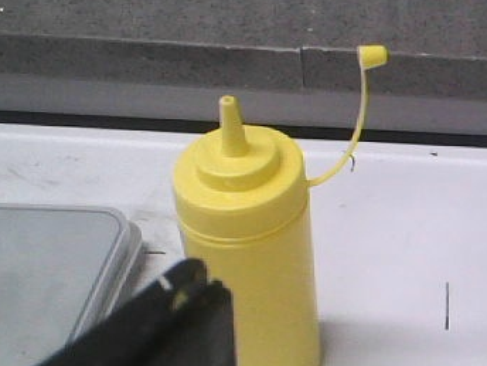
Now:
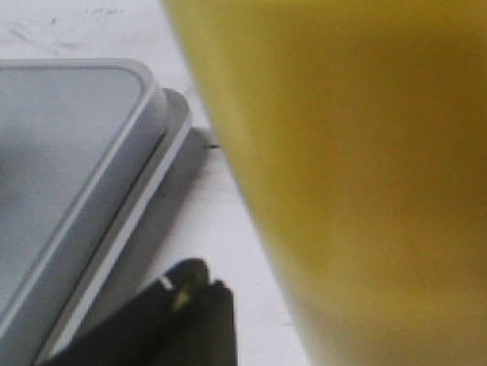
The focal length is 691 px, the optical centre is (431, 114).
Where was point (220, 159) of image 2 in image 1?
[159, 262]
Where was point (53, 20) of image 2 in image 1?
[34, 162]
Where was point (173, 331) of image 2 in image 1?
on the gripper
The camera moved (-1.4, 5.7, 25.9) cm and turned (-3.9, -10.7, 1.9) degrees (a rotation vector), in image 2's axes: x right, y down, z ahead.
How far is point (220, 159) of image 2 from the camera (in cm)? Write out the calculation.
In image 1: (159, 262)
Lens distortion: small
Without the rotation = (159, 262) rotated by (3.9, 10.7, -1.9) degrees = (306, 213)
Shift in x = 306 - 220 = 86 px
Pixels from centre = 306 - 431 = -125 px
Depth = (focal length · move right - pixels from centre · move ahead) / shift = (691 · (-1.4) - (-125) · 25.9) / 86 = (-967.4 - (-3237.5)) / 86 = 2270.1 / 86 = 26.4 cm
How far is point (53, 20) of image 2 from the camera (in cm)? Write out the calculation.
In image 1: (34, 162)
Lens distortion: small
Without the rotation = (34, 162) rotated by (3.9, 10.7, -1.9) degrees = (192, 123)
Shift in x = 192 - 53 = 139 px
Pixels from centre = 192 - 431 = -239 px
Depth = (focal length · move right - pixels from centre · move ahead) / shift = (691 · (-1.4) - (-239) · 25.9) / 139 = (-967.4 - (-6190.1)) / 139 = 5222.7 / 139 = 37.6 cm
